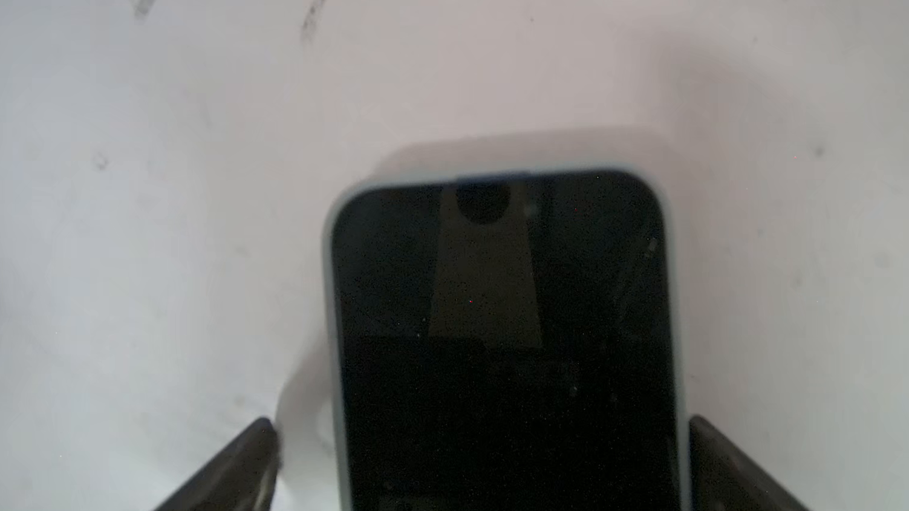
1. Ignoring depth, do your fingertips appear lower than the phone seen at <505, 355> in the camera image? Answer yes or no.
yes
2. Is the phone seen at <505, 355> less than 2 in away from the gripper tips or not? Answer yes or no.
yes
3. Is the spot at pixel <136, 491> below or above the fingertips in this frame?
below
